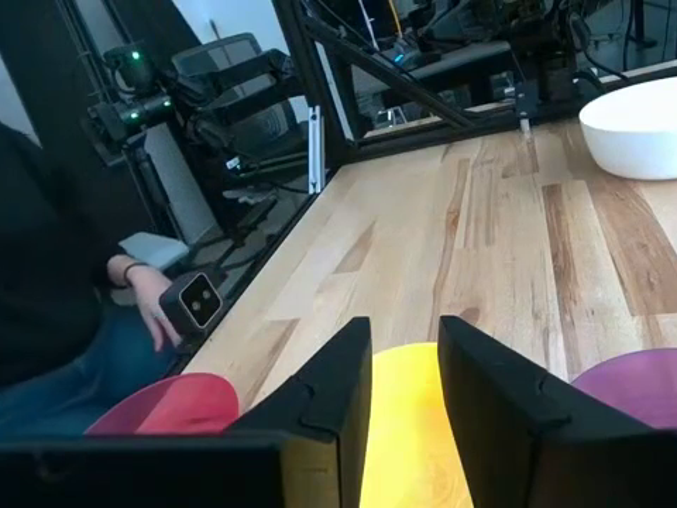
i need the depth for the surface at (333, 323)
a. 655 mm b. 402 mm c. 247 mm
b.
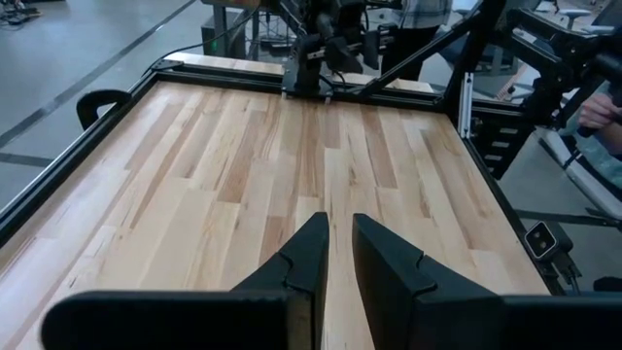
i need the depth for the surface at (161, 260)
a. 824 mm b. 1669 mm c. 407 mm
c.
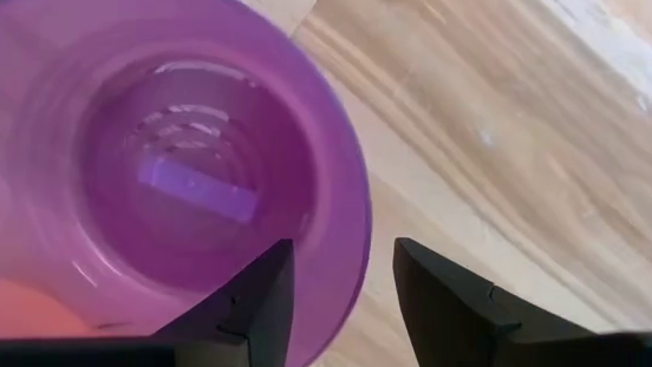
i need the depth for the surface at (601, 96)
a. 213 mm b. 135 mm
b.
